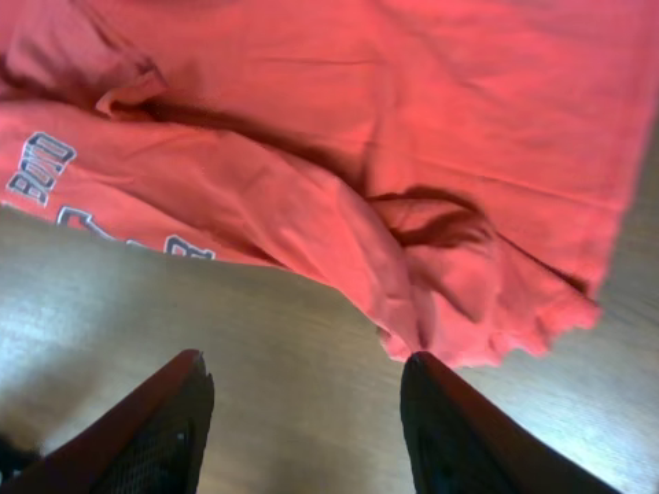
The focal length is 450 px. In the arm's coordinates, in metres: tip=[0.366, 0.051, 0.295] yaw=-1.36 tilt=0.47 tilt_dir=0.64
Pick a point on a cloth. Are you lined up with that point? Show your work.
Cloth: at (383, 146)
Going straight down, the gripper lands at: (377, 289)
Offset right in the picture ≈ 0.004 m
Offset up in the picture ≈ 0.118 m
Picture right, in the arm's axes = (cos(yaw), sin(yaw)) = (cos(-1.36), sin(-1.36)) = (0.209, -0.978)
Picture up, in the arm's axes = (-sin(yaw), cos(yaw)) = (0.978, 0.209)
Move = offset right × picture right + offset up × picture up = 0.004 × (0.209, -0.978) + 0.118 × (0.978, 0.209) = (0.116, 0.021) m
Goal = tip + move = (0.366, 0.051) + (0.116, 0.021) = (0.482, 0.072) m
Distance to move = √(0.116² + 0.021²) = 0.118 m
Lined up (within 0.02 m)? 0.118 ≥ 0.02, so no
